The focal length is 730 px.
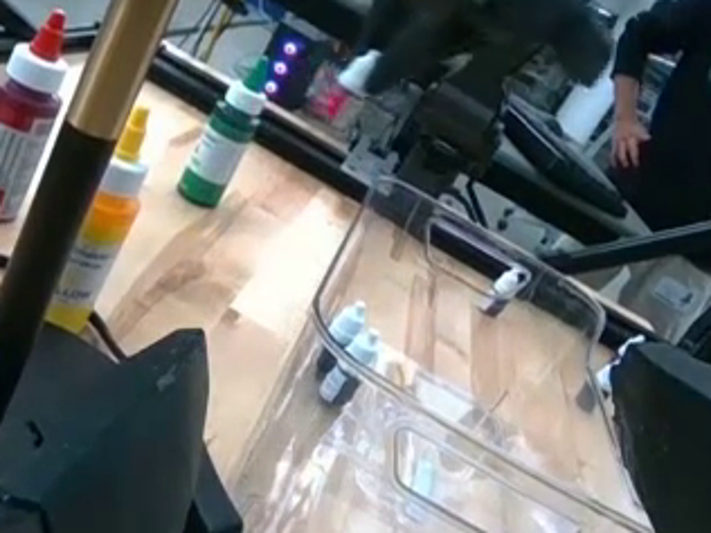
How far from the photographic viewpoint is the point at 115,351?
0.373 metres

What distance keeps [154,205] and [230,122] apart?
8.8cm

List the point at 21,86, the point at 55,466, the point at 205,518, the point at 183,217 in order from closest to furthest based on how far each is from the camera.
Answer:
the point at 55,466, the point at 205,518, the point at 21,86, the point at 183,217

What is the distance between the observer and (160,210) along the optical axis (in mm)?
537

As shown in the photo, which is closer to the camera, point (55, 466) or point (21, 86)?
point (55, 466)

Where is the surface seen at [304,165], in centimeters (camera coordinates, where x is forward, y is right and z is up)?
(78.7, -5.5, 11.0)

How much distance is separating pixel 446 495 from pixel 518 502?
29mm

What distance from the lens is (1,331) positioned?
0.215m

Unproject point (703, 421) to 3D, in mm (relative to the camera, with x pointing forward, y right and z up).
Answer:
(86, 41, -18)

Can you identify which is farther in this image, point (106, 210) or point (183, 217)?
point (183, 217)

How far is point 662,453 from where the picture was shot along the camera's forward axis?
3.69 inches

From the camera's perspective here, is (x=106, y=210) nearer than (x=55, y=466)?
No

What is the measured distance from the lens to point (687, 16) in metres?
1.710

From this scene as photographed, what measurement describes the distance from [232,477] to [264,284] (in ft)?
0.631

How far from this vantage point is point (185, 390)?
9.3 centimetres

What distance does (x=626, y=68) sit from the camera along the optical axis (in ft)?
5.937

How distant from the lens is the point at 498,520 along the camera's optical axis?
0.296m

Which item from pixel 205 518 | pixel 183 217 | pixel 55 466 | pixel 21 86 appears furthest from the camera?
pixel 183 217

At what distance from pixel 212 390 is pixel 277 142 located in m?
0.452

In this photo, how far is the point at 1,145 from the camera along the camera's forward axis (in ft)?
1.301

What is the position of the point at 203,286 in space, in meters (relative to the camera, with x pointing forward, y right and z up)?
(0.472, -0.098, -0.013)

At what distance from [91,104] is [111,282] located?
0.843 feet

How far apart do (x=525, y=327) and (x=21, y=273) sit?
1.191ft
